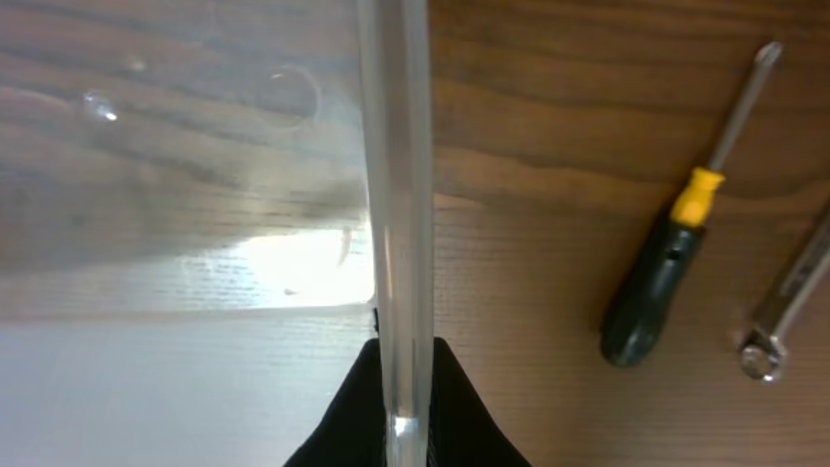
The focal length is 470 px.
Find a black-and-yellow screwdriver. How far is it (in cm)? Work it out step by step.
Location: (636, 313)
Edge pixels: (612, 364), (773, 41)
Size in pixels = sqrt((773 - 612)^2 + (364 - 41)^2) = 361 px
Actual size: about 14.7 cm
Distance = focal length * actual size / size in pixels = 470 * 14.7 / 361 = 19.1 cm
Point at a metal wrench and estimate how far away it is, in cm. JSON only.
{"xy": [764, 352], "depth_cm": 23.1}
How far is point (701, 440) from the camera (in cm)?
27.7
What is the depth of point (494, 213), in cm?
19.7
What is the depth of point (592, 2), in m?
0.16
